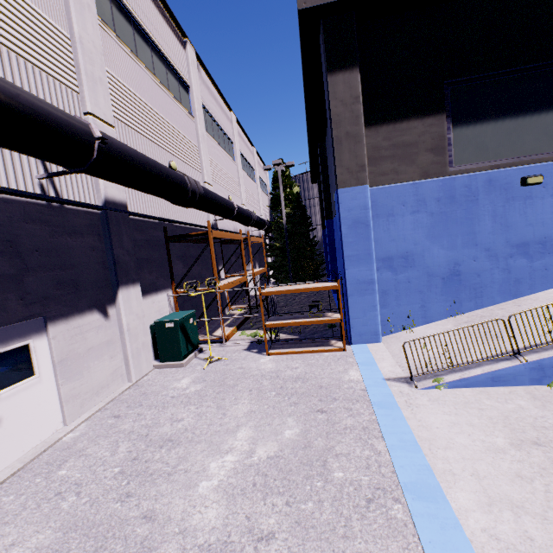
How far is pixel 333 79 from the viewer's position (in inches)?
328

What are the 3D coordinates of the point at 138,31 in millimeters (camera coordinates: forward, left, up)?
(10719, 5343, 9496)

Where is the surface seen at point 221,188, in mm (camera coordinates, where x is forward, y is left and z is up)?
(18453, 3662, 5853)

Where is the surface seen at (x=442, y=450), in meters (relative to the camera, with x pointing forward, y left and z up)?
(4.24, -2.55, -2.67)

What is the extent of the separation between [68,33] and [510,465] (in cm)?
1294

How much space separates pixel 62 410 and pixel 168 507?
12.9 feet

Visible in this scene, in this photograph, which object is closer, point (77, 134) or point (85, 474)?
point (85, 474)

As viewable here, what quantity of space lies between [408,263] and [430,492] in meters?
6.79

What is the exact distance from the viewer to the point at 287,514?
3547 mm

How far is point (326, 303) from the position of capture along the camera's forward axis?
1627cm

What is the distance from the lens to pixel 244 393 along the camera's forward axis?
6.78m

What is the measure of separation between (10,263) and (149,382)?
15.0 feet

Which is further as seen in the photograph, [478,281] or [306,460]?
[478,281]

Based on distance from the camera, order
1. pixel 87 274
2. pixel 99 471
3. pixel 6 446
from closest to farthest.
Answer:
pixel 99 471
pixel 6 446
pixel 87 274

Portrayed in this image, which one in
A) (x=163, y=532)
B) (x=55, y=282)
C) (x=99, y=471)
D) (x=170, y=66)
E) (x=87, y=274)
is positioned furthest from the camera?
(x=170, y=66)

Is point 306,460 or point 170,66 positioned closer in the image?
point 306,460

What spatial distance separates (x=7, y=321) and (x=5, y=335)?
270 mm

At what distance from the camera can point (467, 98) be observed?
845cm

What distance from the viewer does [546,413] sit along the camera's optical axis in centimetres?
480

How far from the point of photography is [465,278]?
29.1 feet

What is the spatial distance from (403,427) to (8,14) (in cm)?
1127

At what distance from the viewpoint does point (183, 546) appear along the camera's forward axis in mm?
3295

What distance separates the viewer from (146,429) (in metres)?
5.74
